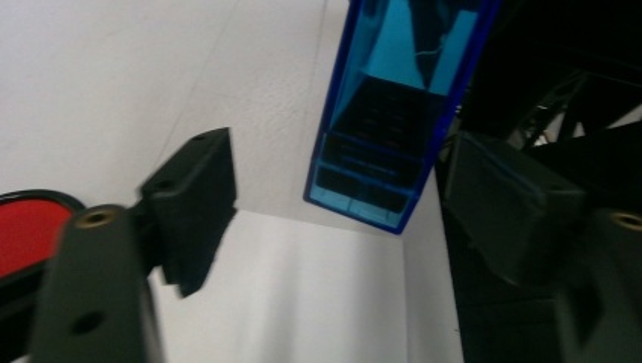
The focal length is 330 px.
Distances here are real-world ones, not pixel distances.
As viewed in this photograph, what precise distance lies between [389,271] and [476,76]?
0.283 m

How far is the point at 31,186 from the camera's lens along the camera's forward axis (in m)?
0.191

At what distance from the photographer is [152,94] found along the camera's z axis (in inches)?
9.83

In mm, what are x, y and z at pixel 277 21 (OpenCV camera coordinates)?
(-45, -166, 339)

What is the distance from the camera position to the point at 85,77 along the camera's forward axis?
0.810ft

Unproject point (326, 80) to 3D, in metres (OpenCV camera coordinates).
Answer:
(0.005, -0.092, 0.299)

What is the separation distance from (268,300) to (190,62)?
21.0 centimetres

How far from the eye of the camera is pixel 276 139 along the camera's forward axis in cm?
24.8

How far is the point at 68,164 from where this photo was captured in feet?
0.668

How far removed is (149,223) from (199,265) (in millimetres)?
17

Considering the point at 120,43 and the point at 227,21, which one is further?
the point at 227,21

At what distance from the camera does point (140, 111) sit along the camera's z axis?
23.8 centimetres

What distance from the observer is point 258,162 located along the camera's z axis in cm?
23.2

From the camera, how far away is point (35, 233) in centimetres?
16.5

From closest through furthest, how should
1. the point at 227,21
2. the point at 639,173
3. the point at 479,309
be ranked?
the point at 479,309 < the point at 639,173 < the point at 227,21

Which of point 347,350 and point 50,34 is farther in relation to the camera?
point 50,34

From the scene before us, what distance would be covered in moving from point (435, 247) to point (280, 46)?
0.231 meters
